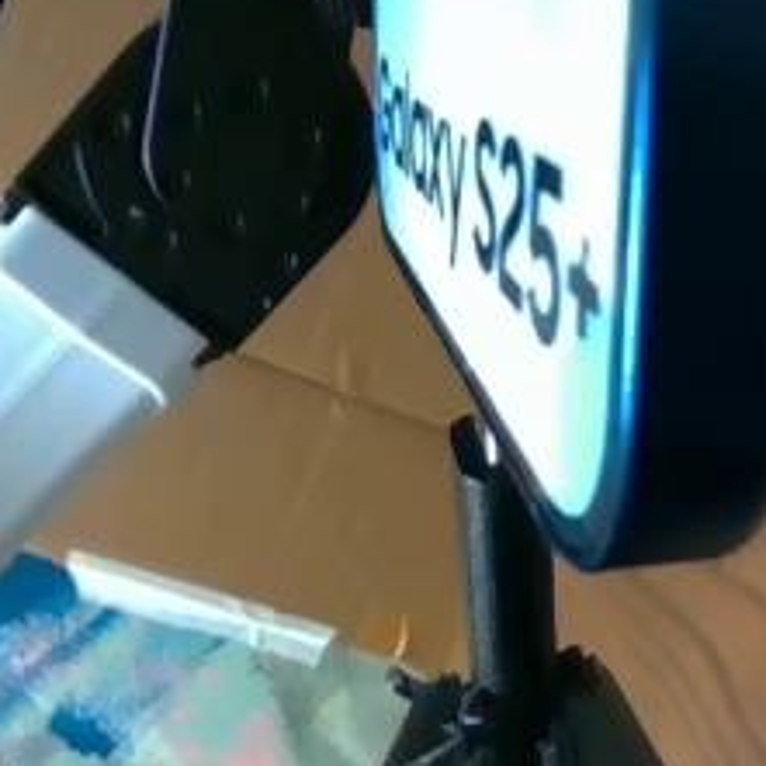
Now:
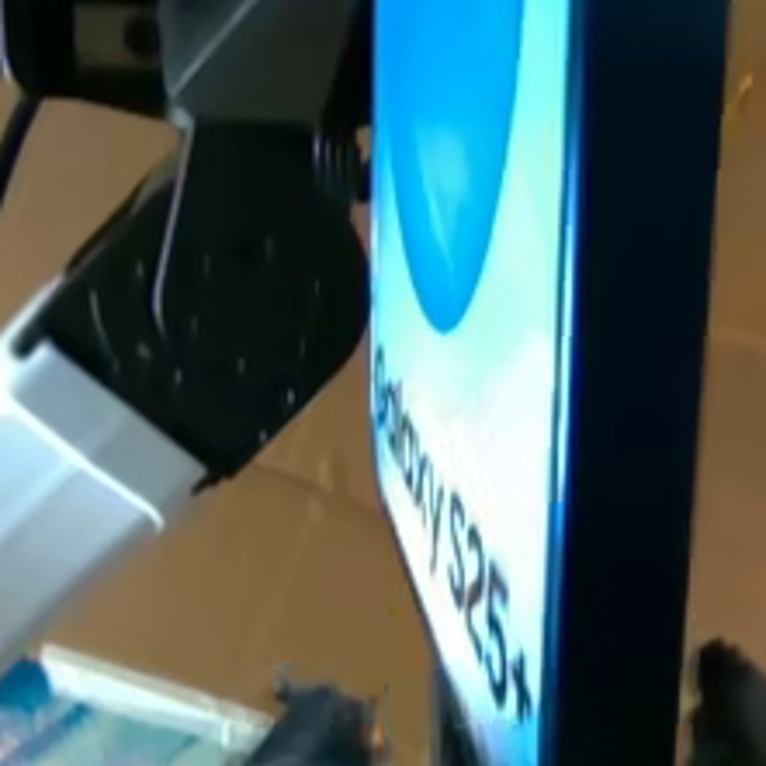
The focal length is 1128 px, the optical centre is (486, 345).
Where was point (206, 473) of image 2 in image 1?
[208, 345]
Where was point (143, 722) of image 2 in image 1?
[172, 625]
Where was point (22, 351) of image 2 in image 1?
[7, 217]
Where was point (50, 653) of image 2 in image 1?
[75, 558]
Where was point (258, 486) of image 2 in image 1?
[276, 391]
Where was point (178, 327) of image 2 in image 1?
[170, 183]
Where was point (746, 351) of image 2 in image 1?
out of view
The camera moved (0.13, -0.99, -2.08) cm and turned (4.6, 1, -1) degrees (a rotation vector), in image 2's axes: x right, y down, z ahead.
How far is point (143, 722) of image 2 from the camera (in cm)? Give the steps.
Same point in image 1: (172, 625)
Lens distortion: small
Without the rotation = (172, 625) rotated by (-4.6, -1, 1) degrees = (137, 719)
Shift in x = 137 - 143 = -6 px, too small to triangulate
Depth ~ 94.0 cm
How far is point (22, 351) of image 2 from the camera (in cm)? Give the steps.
Same point in image 1: (7, 217)
Lens distortion: small
Without the rotation = (7, 217) rotated by (-4.6, -1, 1) degrees = (-12, 299)
Shift in y = 299 - 351 = -52 px
Pixels from centre = 299 - 345 = -46 px
Depth = (focal length * move down - pixels from centre * move ahead) / shift = (1128 * (-0.99) - (-46) * (-2.08)) / (-52) = (-1116.72 - 95.68) / (-52) = -1212.4 / (-52) = 23.3 cm
